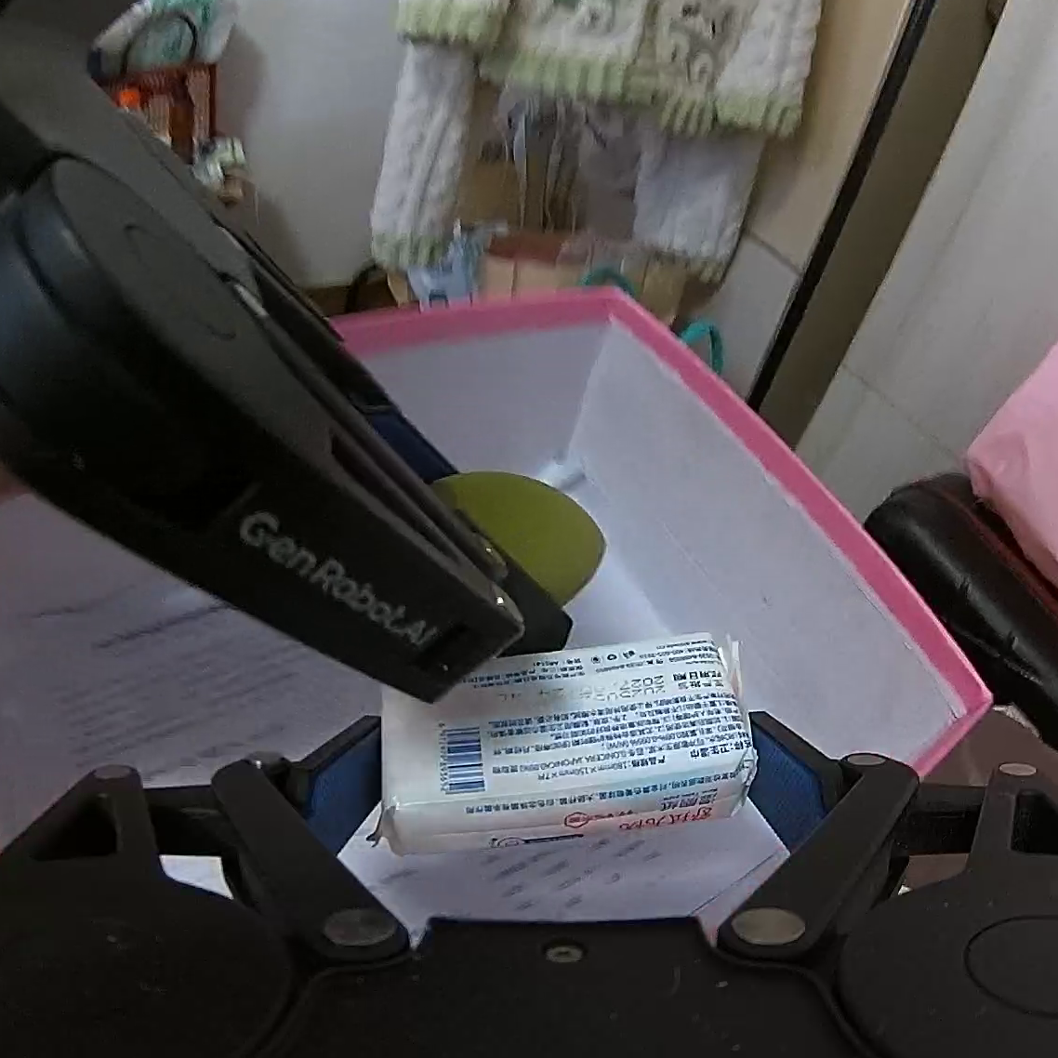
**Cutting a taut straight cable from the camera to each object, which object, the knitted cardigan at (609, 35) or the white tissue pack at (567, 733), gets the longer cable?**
The knitted cardigan.

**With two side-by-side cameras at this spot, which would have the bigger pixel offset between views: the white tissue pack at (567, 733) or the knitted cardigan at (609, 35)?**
The white tissue pack.

